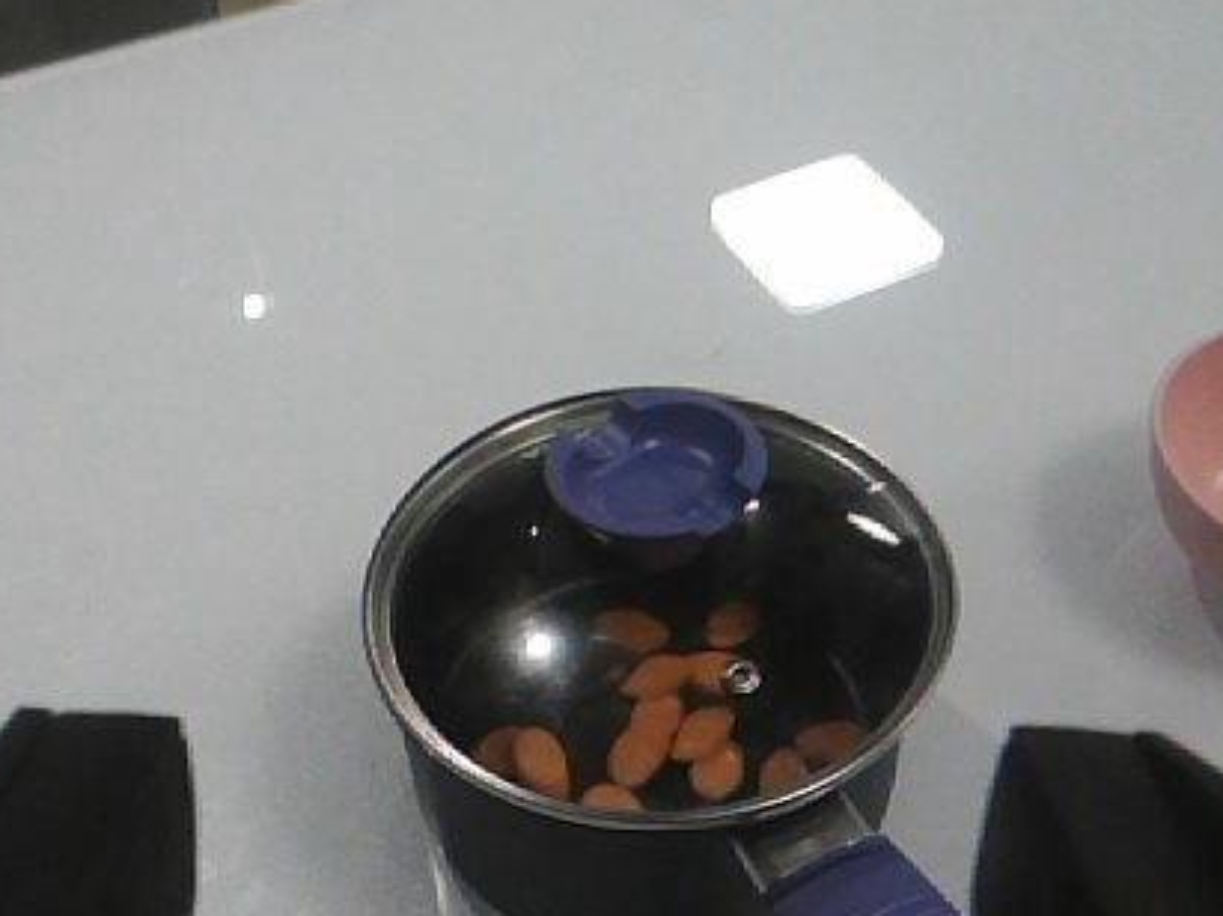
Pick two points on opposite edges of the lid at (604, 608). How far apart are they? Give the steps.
Actual size: about 16.7 cm
Endpoints: (367, 608), (953, 608)
Size in the image = 953 - 367 = 586 px
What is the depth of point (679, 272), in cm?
67.1
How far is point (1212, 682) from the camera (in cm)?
49.6
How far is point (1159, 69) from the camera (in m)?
0.77
